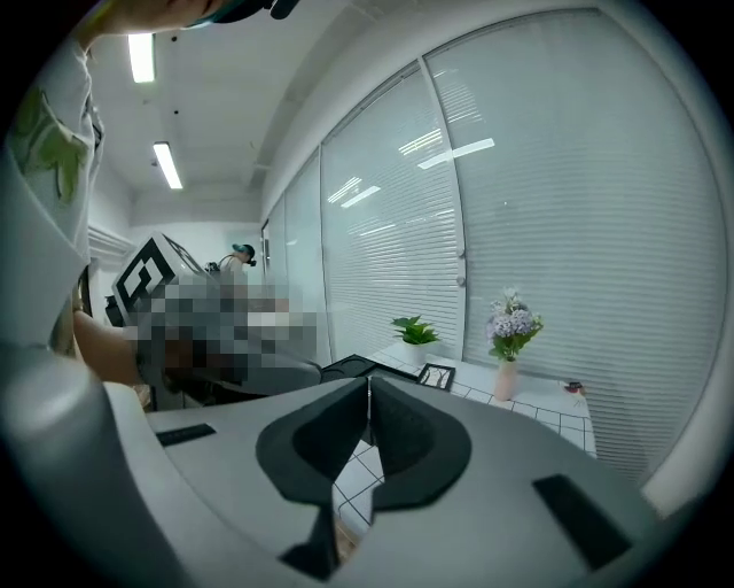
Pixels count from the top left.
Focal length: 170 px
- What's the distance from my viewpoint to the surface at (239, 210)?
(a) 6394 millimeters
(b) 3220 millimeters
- (b) 3220 millimeters
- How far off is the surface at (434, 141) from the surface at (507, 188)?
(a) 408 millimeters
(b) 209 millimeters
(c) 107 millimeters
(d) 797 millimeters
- (a) 408 millimeters
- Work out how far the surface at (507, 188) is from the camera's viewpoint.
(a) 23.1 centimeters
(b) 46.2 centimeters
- (b) 46.2 centimeters
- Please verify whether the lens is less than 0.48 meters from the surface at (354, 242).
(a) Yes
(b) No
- (b) No
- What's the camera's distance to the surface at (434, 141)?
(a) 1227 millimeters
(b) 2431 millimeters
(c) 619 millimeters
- (c) 619 millimeters
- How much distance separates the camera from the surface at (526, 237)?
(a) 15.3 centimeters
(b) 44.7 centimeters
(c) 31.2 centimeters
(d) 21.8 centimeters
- (b) 44.7 centimeters
